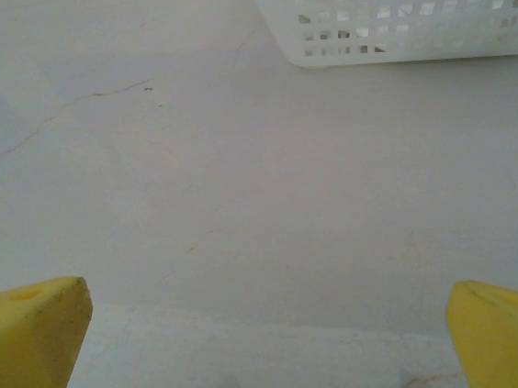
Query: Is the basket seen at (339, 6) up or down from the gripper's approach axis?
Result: Up
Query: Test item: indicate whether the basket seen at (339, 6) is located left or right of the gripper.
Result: Right
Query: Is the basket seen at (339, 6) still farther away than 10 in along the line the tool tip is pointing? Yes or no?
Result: No
